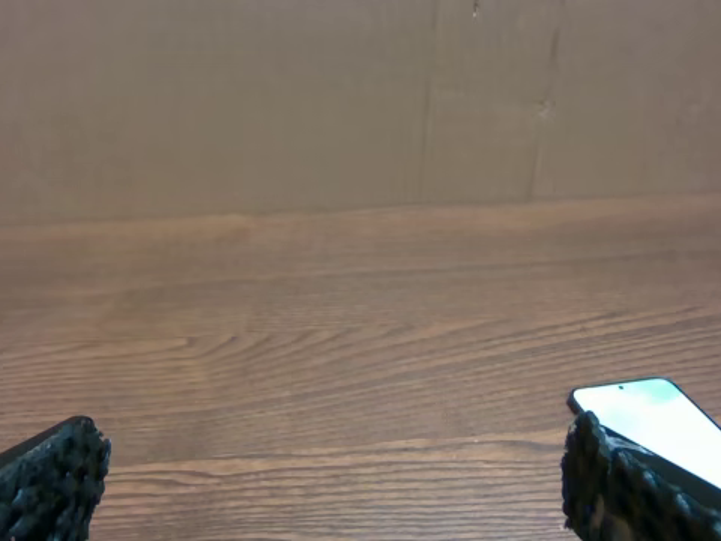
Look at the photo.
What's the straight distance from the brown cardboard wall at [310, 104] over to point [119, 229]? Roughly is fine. 275mm
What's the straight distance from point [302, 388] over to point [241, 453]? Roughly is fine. 65mm
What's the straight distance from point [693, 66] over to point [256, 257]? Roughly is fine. 565mm
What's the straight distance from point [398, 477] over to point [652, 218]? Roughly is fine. 493mm
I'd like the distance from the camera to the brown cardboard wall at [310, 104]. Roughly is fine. 565mm
